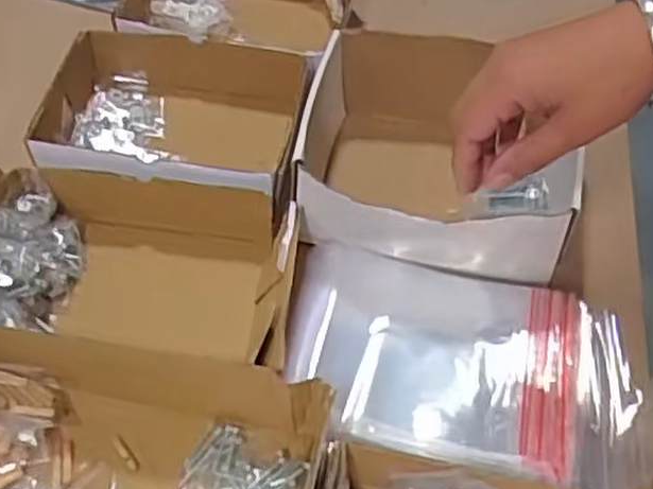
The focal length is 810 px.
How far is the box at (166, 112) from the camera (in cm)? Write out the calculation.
Edges: (44, 98), (296, 128)
True size ≈ 23.3 cm
Apparent size = √((296 − 44)² + (128 − 98)²) = 254 px
Distance from the camera = focal length × true size / apparent size = 810 × 23.3 / 254 = 74.3 cm
